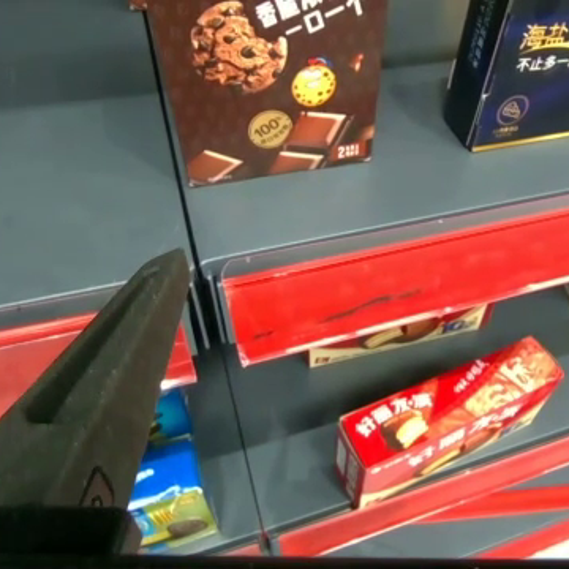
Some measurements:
Could you check which is nearer to the camera, the red snack box at (406, 435) or the brown box at (269, 62)? Reply in plain English.

Of the red snack box at (406, 435) and the brown box at (269, 62), the lower depth value goes to the brown box.

Determine the length of the red snack box at (406, 435). Answer in inches. Round it. Reply in plain English.

The real-world length of the red snack box at (406, 435) comes to approximately 9 inches.

